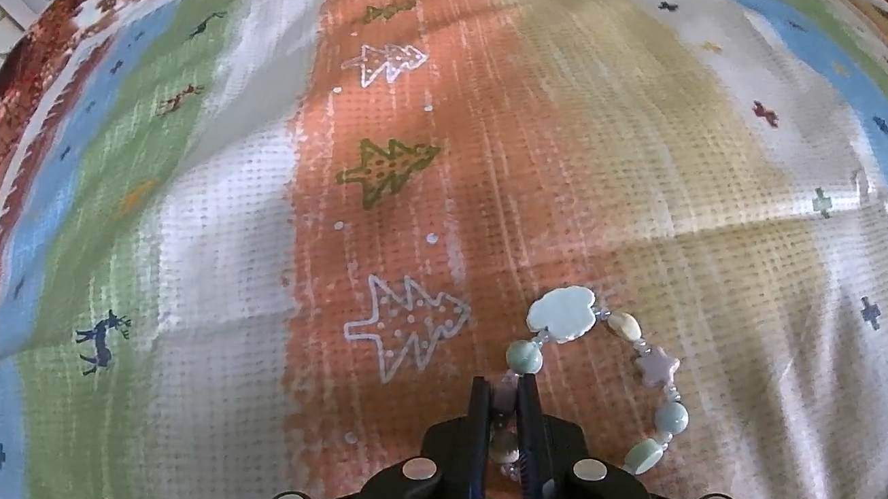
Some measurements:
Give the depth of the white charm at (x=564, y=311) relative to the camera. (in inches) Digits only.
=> 5.2
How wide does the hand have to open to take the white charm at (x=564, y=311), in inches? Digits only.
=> 0.9
